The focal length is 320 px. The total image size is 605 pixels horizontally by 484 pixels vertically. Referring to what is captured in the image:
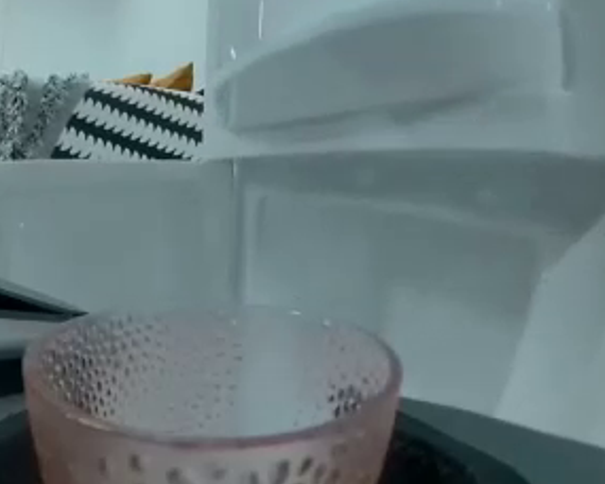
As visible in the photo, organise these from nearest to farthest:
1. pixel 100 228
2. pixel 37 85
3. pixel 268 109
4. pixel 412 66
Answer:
pixel 412 66, pixel 268 109, pixel 100 228, pixel 37 85

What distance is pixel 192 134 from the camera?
491 millimetres

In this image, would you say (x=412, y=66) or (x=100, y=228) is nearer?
(x=412, y=66)

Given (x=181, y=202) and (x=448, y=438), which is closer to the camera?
(x=448, y=438)

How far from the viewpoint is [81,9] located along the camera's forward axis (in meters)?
1.852

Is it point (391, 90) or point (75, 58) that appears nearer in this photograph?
point (391, 90)

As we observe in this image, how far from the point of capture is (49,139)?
40.4 centimetres

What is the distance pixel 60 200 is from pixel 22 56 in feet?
9.097

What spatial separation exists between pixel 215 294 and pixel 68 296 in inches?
6.09

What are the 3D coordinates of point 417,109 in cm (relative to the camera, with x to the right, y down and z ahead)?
(5.1, -5.6, 13.4)

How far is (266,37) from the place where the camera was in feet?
0.772

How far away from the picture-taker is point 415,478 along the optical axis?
0.066 meters

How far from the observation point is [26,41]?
1.654 metres

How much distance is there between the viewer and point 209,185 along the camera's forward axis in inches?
11.42

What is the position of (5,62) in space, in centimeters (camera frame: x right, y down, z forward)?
(-222.3, -144.2, 159.2)

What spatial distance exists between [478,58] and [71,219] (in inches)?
12.71

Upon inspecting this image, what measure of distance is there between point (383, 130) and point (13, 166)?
11.71 inches

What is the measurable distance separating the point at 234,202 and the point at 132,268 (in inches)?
4.99

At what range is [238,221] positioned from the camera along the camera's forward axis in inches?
12.08

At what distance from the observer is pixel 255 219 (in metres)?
0.308

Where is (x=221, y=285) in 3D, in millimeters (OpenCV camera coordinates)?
(-80, 45, 314)

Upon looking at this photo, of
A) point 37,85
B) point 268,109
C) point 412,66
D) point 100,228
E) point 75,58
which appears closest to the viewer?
point 412,66

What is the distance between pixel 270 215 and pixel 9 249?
26.1 centimetres
